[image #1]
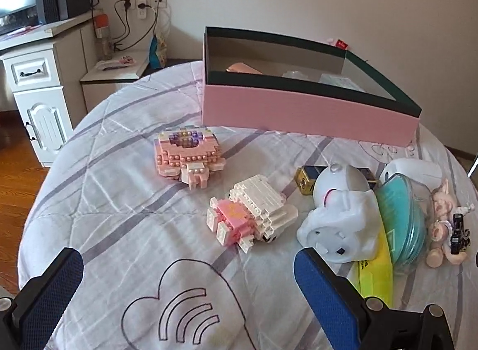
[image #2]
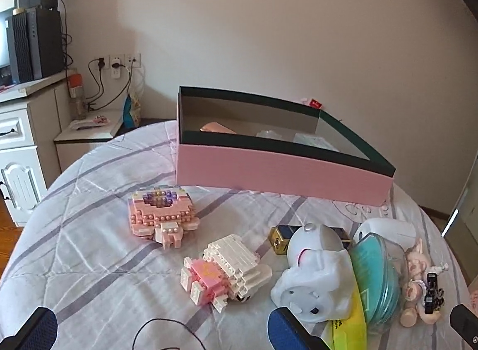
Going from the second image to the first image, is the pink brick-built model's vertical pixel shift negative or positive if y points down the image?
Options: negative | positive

negative

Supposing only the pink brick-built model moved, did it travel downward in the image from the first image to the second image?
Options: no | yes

yes

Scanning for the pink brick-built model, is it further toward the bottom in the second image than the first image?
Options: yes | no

yes

